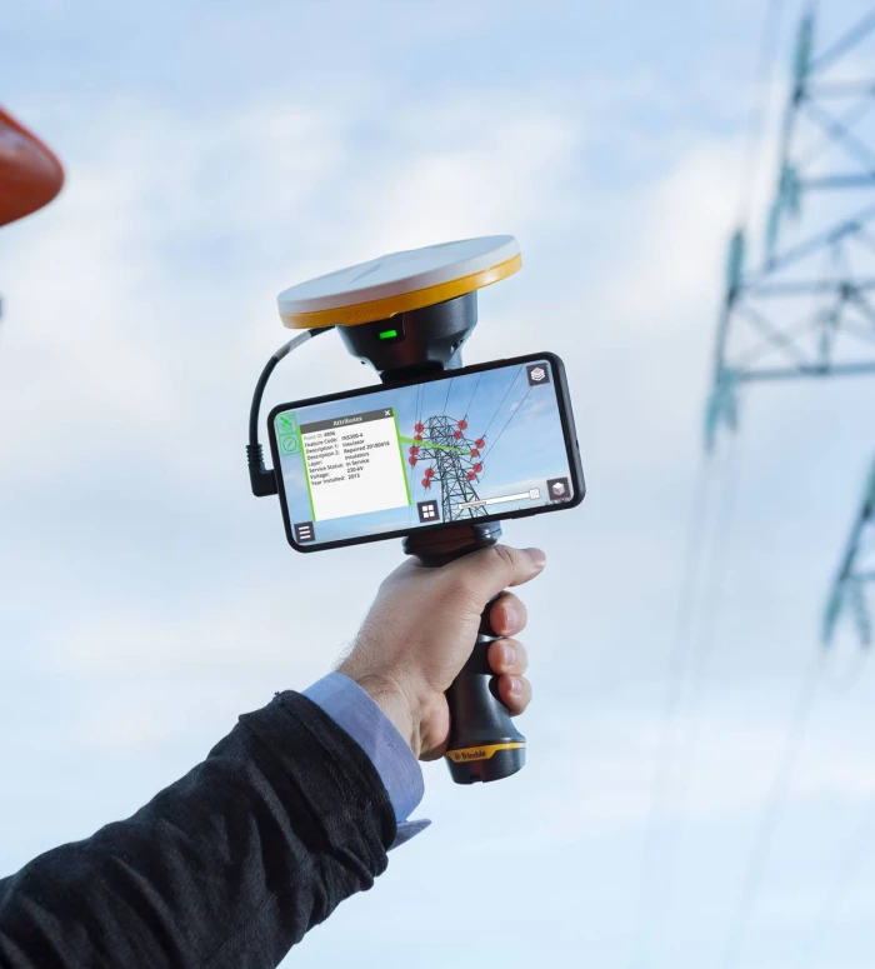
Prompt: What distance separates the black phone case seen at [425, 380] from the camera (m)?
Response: About 1.001 m

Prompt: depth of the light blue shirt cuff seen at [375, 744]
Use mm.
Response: About 887 mm

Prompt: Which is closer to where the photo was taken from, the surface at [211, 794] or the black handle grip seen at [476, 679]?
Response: The surface at [211, 794]

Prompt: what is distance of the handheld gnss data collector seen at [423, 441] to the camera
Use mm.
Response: About 1001 mm

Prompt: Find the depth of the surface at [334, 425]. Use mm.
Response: About 1008 mm

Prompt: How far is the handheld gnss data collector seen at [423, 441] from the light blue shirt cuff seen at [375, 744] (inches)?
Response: About 7.4 in

